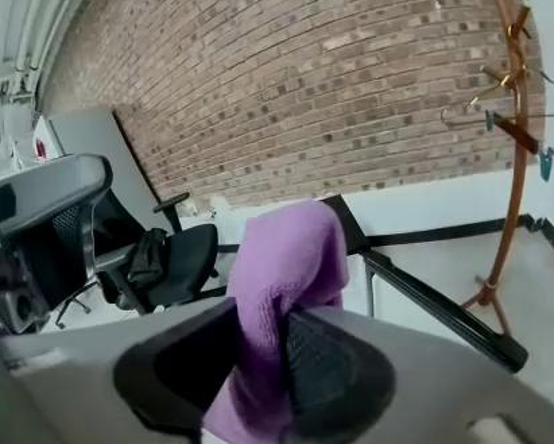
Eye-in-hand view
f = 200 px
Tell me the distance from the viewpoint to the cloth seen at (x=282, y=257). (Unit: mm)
Around 99 millimeters
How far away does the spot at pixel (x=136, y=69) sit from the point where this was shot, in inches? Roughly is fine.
Around 37 inches
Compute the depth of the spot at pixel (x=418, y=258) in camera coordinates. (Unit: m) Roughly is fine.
Around 0.99 meters
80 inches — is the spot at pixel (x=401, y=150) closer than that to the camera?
Yep
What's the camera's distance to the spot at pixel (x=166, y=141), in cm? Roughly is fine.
Around 123 centimeters
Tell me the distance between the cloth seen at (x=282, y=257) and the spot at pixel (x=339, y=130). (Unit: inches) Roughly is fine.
Around 38 inches
